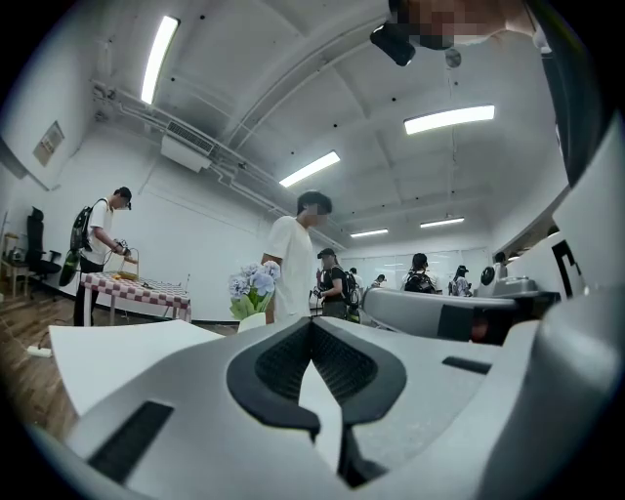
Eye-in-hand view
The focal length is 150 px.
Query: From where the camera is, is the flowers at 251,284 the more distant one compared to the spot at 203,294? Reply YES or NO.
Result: NO
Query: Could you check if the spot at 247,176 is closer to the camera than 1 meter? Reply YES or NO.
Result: NO
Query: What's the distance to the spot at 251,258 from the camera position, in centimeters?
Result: 324.4 centimeters
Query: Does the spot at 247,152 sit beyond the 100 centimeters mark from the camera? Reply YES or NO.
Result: YES
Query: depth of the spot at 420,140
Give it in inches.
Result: 76.8 inches
